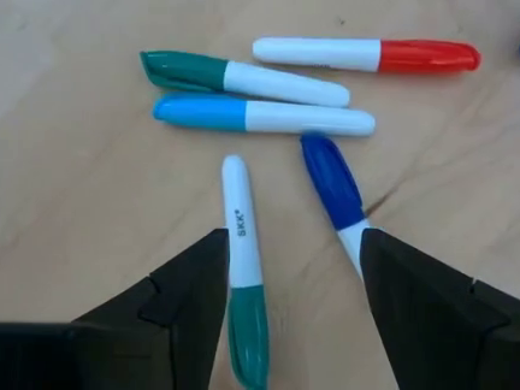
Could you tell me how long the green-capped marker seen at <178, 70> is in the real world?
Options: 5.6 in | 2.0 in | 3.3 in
3.3 in
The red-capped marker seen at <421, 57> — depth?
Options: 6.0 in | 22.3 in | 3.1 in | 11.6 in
6.0 in
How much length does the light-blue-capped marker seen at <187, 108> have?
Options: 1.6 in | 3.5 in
3.5 in
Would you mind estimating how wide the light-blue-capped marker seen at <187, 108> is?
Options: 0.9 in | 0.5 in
0.5 in
